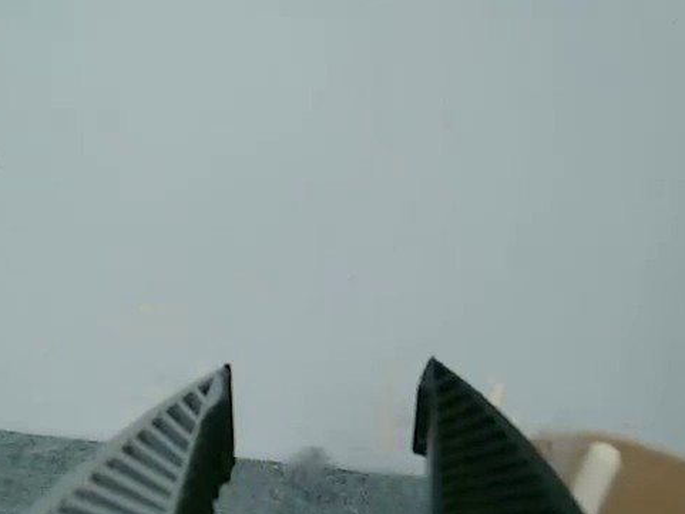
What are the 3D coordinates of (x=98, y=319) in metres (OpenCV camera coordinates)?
(-0.156, 0.040, 0.404)

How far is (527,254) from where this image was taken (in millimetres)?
389

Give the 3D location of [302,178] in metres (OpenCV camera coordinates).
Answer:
(-0.022, -0.044, 0.361)

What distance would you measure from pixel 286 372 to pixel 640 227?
0.228 m

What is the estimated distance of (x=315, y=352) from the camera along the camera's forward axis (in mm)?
420

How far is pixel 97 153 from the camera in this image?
1.152 feet

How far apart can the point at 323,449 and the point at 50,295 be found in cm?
21.3

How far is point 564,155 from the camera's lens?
359 mm

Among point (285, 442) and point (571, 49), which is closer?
point (571, 49)

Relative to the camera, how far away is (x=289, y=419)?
1.461 feet

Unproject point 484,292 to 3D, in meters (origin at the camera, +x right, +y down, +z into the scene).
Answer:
(0.086, 0.022, 0.401)

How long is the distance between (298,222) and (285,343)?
3.44 inches

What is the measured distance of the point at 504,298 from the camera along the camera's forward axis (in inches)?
15.89

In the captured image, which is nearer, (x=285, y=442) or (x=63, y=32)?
(x=63, y=32)

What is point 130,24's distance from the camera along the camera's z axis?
0.318m

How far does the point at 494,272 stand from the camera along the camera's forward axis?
0.394m

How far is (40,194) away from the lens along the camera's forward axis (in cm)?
36.2

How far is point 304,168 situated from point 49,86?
0.465 feet

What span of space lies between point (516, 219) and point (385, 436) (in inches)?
6.98

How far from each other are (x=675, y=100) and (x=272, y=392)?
28.8 centimetres
